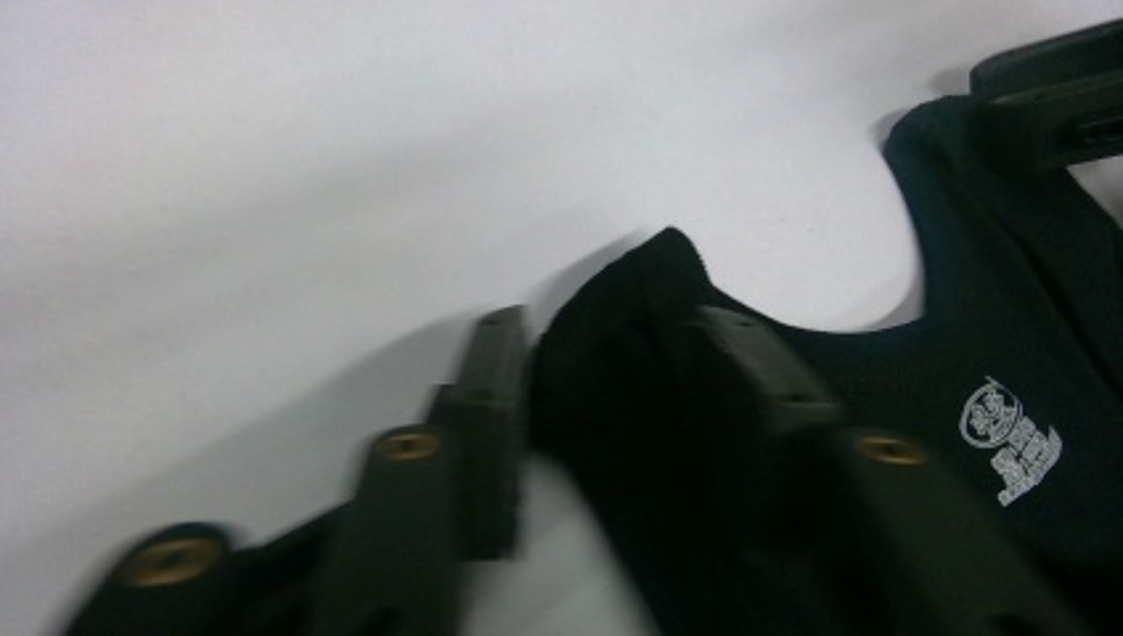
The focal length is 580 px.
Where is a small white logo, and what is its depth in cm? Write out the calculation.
Position in the image: (1007, 443)
Endpoints: (962, 409), (1042, 479)
Size in pixels = sqrt((1042 - 962)^2 + (479 - 409)^2) = 106 px
Real size: about 2.5 cm
Distance = focal length * real size / size in pixels = 580 * 2.5 / 106 = 13.7 cm
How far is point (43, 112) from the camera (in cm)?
10.9
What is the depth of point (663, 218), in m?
0.143
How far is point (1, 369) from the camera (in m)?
0.091
